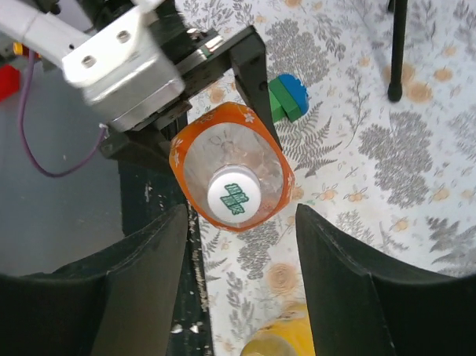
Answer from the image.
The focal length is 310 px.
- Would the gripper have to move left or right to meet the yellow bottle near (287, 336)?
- right
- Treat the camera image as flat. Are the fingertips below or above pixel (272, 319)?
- above
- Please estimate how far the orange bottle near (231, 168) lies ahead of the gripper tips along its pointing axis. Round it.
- 3 cm
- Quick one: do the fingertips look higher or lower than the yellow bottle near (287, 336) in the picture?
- higher
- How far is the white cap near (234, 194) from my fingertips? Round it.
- 2 cm
